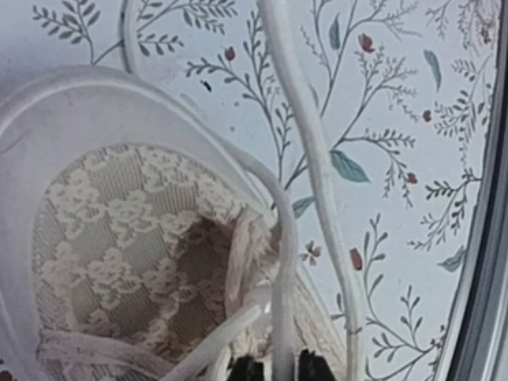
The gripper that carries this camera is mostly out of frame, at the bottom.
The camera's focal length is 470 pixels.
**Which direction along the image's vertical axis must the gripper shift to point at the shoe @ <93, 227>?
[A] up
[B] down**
[A]

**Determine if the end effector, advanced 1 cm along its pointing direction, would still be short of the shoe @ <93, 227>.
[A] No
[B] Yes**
[B]

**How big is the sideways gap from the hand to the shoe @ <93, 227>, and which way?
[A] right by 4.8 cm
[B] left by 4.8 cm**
[B]

